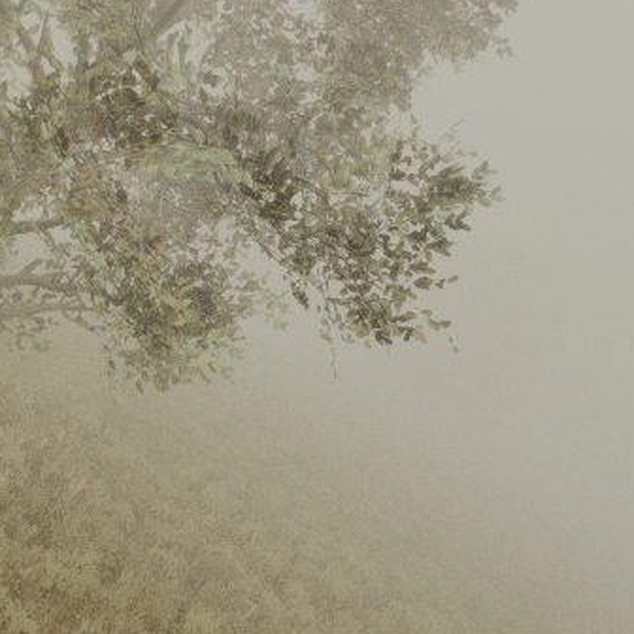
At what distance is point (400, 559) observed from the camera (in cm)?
1554

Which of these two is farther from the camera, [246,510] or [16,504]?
[246,510]

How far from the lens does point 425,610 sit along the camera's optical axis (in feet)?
46.1

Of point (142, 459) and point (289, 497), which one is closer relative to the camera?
point (142, 459)

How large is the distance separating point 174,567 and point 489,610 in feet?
34.7

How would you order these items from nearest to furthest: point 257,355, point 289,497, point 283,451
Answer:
1. point 289,497
2. point 283,451
3. point 257,355

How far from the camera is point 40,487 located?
9175 millimetres

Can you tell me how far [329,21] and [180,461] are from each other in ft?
32.4

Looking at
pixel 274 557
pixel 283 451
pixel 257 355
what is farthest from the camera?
pixel 257 355

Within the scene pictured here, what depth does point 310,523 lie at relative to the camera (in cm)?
1547

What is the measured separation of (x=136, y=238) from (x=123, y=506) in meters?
6.12

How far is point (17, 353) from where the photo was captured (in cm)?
1275

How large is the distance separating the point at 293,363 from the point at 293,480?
2580cm

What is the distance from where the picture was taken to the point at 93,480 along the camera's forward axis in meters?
10.2

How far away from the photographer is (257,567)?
1139 cm

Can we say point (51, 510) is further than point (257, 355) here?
No

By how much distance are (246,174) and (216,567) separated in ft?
23.0

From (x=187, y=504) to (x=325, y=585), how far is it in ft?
9.71

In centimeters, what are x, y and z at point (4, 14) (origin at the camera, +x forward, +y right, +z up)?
(607, -355, 344)

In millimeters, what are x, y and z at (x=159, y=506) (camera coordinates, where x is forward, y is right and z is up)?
(11021, -2853, -3303)
